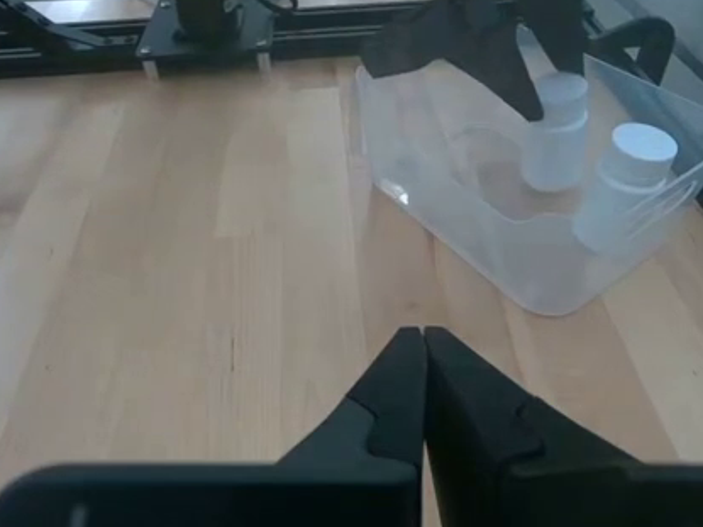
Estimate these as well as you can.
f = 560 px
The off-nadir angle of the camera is 45 deg.
